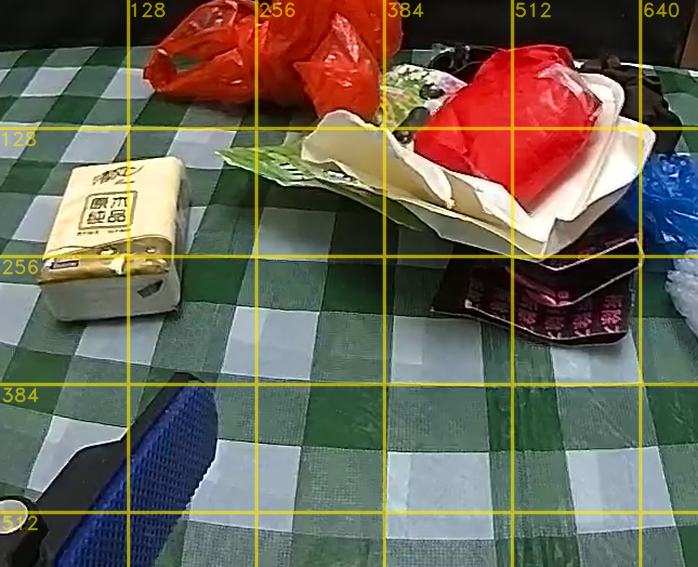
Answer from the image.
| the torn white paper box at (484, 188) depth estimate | 8.7 inches. |
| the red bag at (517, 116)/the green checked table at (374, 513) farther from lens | The red bag. |
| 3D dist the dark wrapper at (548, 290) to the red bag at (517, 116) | 2.7 inches. |
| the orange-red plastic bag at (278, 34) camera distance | 12.2 inches. |
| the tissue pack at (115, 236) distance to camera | 9.7 inches. |
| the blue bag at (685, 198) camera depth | 9.5 inches. |
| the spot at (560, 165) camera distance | 9.6 inches. |
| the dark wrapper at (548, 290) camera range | 9.3 inches. |
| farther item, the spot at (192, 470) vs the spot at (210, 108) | The spot at (210, 108). |
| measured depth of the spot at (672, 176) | 9.8 inches. |
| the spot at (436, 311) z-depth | 9.9 inches. |
